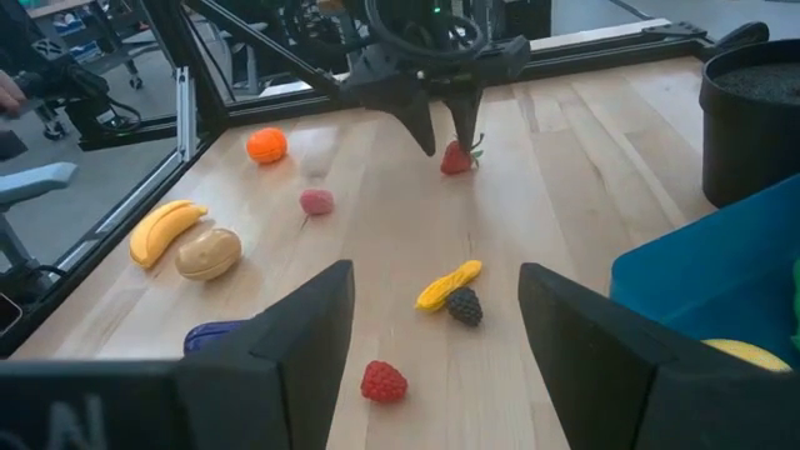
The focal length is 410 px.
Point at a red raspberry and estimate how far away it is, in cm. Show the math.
Pixel: (384, 385)
Endpoints: (364, 377), (406, 389)
Span in pixels = √((406 − 364)² + (389 − 377)²) = 44 px
Real span ≈ 2.6 cm
Depth = focal length × real span / span in pixels = 410 × 2.6 / 44 = 24.2 cm
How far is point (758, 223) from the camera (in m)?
0.239
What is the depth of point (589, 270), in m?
0.295
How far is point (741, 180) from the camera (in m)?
0.285
